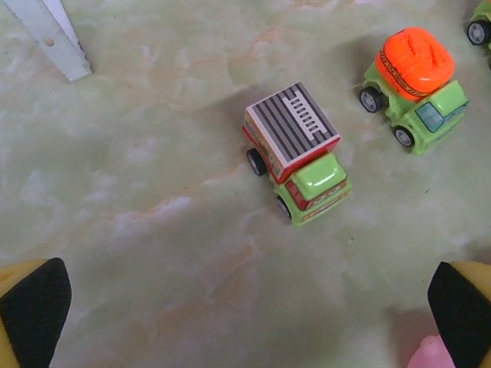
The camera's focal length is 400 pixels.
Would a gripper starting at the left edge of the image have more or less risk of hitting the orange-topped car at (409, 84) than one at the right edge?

less

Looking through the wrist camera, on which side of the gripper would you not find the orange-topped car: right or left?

left

